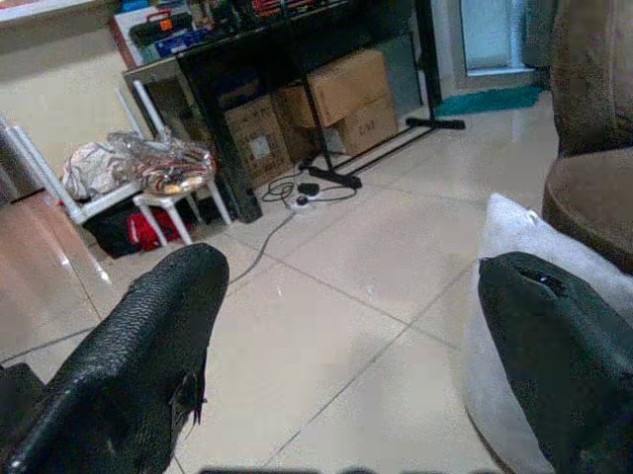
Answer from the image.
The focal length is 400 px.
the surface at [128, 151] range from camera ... 57.7 inches.
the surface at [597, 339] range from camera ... 2.5 inches.
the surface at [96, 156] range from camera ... 65.7 inches.
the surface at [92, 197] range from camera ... 66.4 inches.
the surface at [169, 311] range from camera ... 2.7 inches.
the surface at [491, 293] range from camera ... 3.7 inches.
